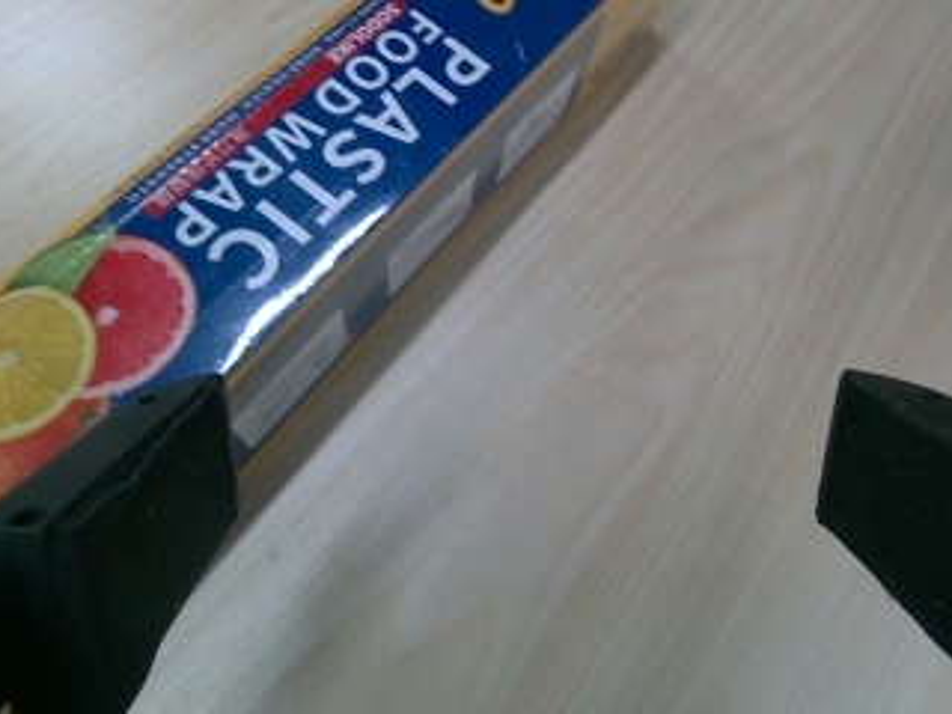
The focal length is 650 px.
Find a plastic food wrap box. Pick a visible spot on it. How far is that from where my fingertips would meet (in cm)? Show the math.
Where the fingertips would meet: at (519, 400), depth: about 11.4 cm
Plastic food wrap box: at (248, 254), depth: about 13.6 cm
Forward = object depth - fingertip depth = 13.6 - 11.4 = 2.2 cm
Right of the fingertips: about -5.5 cm
Down from the fingertips: about -2.9 cm
Total distance = sqrt(forward^2 + right^2 + down^2) = sqrt(2.2^2 + (-5.5)^2 + (-2.9)^2) = 6.6 cm
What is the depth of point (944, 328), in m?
0.208
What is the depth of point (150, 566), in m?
0.071
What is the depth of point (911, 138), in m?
0.239
